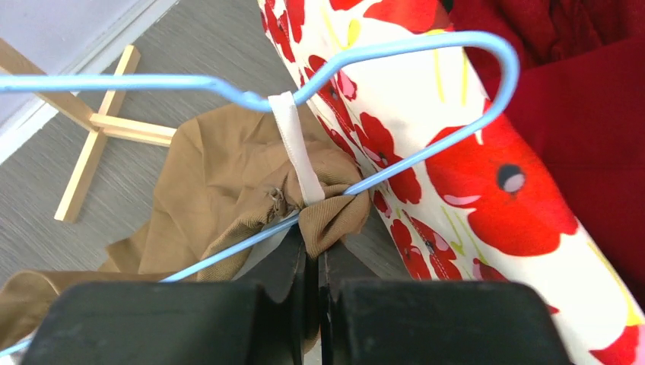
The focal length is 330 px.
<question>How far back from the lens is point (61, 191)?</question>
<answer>Close to 44.9cm.</answer>
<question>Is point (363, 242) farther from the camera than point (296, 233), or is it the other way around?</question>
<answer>That's point (363, 242).</answer>
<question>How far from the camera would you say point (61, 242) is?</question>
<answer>Close to 43.2cm.</answer>
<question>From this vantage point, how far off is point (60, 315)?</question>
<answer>Around 3.2cm.</answer>
